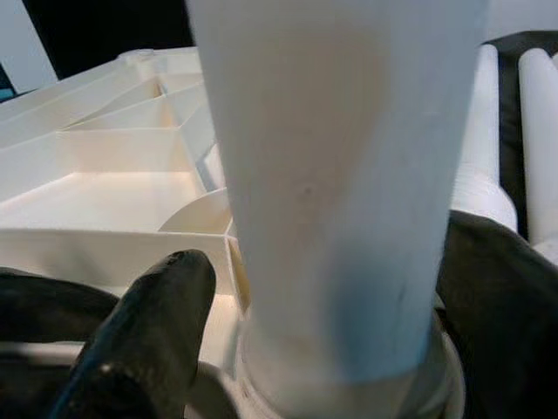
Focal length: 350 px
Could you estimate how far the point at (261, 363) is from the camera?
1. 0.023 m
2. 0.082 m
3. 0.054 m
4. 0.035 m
2

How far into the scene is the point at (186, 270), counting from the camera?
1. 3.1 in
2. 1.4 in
1

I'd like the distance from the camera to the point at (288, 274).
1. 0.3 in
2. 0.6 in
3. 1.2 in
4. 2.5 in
4

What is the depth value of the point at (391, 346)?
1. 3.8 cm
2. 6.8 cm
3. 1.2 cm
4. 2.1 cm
2

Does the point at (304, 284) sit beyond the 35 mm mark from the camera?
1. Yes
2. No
1

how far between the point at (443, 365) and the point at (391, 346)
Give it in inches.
0.7 in.

